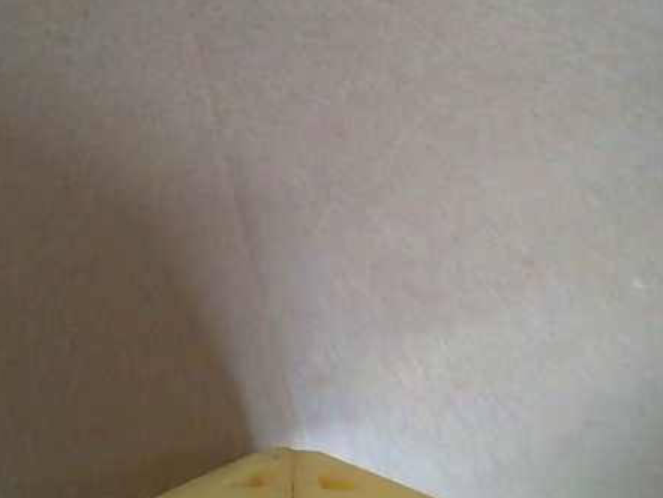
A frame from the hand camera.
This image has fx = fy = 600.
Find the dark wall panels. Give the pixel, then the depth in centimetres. dark wall panels not visible
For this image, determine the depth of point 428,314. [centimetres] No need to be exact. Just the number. 12
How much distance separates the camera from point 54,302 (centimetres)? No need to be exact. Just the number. 8
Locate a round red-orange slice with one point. not in the image
